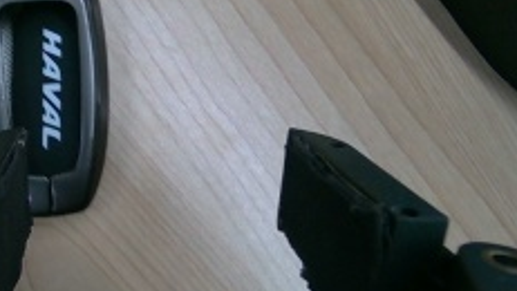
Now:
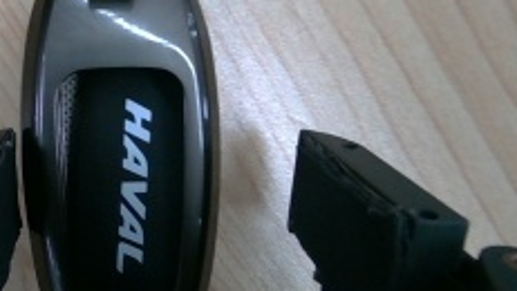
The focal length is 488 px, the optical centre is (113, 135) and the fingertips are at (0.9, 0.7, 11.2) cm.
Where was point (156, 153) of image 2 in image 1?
[66, 64]
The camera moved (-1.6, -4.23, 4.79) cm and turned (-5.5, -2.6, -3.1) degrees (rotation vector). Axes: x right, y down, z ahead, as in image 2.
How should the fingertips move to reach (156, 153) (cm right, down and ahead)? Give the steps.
In image 1: (66, 64)
Lens distortion: small
With the camera's turn undone = (66, 64) rotated by (5.5, 2.6, 3.1) degrees = (93, 14)
Shift in y = 14 - 153 = -139 px
Pixels from centre = 14 - 135 = -121 px
Depth = (focal length × move down - pixels from centre × move ahead) / shift = (488 × (-4.23) - (-121) × 4.79) / (-139) = (-2064.24 - (-579.59)) / (-139) = -1484.65 / (-139) = 10.7 cm
Right of the camera = (x - centre x) × depth / focal length = (156 - 113) × 10.7 / 488 = 0.9 cm
Down from the camera = (y - centre y) × depth / focal length = (153 - 135) × 10.7 / 488 = 0.4 cm
From the fingertips = (right, down, depth) - fingertips = (0.9, 0.4, 10.7) - (0.9, 0.7, 11.2) = (0.0, -0.3, -0.5) cm
Would closing now pinch that exact spot? yes
